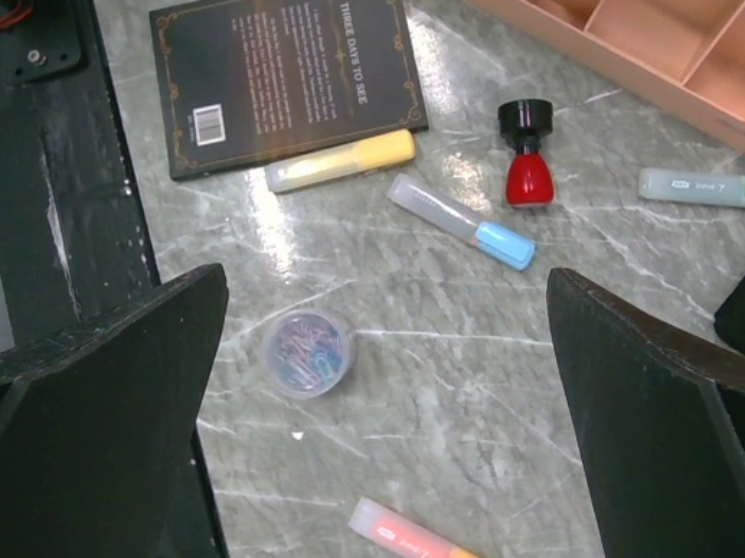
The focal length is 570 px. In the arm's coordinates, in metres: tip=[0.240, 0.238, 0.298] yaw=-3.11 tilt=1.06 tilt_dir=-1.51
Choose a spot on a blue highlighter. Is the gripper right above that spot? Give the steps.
Blue highlighter: at (461, 221)
Where the gripper would land: (421, 301)
Offset right in the image ≈ 0.031 m
Offset up in the image ≈ 0.059 m
Image right, in the arm's axes = (cos(yaw), sin(yaw)) = (cos(-3.11), sin(-3.11)) = (-1.000, -0.032)
Image up, in the arm's axes = (-sin(yaw), cos(yaw)) = (0.032, -1.000)
Move = offset right · image right + offset up · image up = 0.031 · (-1.000, -0.032) + 0.059 · (0.032, -1.000) = (-0.029, -0.060) m
New position = tip + move = (0.240, 0.238) + (-0.029, -0.060) = (0.211, 0.178) m
Length of the move = √((-0.029)² + (-0.060)²) = 0.067 m
Lined up (within 0.02 m)? 0.067 ≥ 0.02, so no
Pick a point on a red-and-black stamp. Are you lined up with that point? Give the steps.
Red-and-black stamp: at (525, 155)
Where the gripper would land: (421, 301)
Offset right in the image ≈ 0.077 m
Offset up in the image ≈ 0.106 m
Image right, in the arm's axes = (cos(yaw), sin(yaw)) = (cos(-3.11), sin(-3.11)) = (-1.000, -0.032)
Image up, in the arm's axes = (-sin(yaw), cos(yaw)) = (0.032, -1.000)
Move = offset right · image right + offset up · image up = 0.077 · (-1.000, -0.032) + 0.106 · (0.032, -1.000) = (-0.074, -0.108) m
New position = tip + move = (0.240, 0.238) + (-0.074, -0.108) = (0.166, 0.130) m
Length of the move = √((-0.074)² + (-0.108)²) = 0.131 m
Lined up (within 0.02 m)? 0.131 ≥ 0.02, so no
